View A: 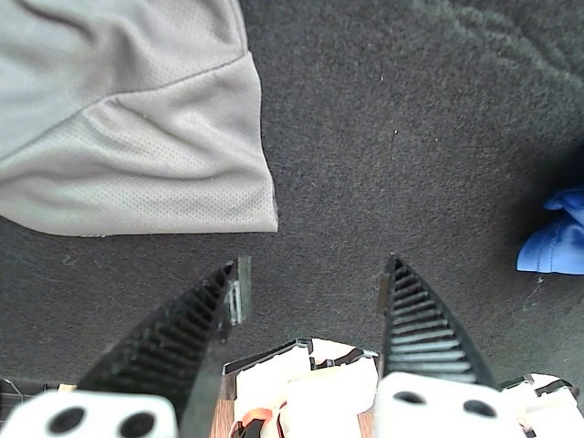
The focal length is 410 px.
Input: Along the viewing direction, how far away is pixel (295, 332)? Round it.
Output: approximately 0.29 m
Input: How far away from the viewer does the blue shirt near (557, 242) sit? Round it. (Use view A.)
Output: approximately 0.22 m
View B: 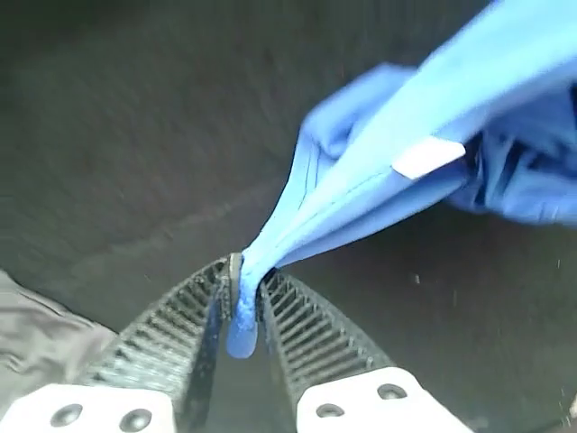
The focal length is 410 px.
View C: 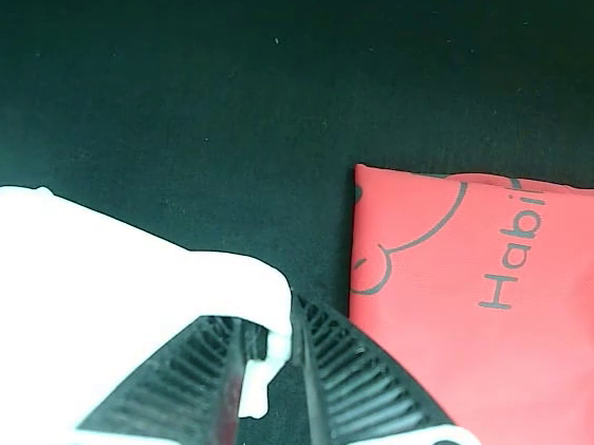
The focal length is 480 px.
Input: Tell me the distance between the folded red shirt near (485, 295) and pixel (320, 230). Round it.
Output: approximately 0.08 m
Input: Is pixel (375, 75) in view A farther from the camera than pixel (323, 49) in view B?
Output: no
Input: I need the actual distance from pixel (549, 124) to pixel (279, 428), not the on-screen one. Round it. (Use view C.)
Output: approximately 0.21 m
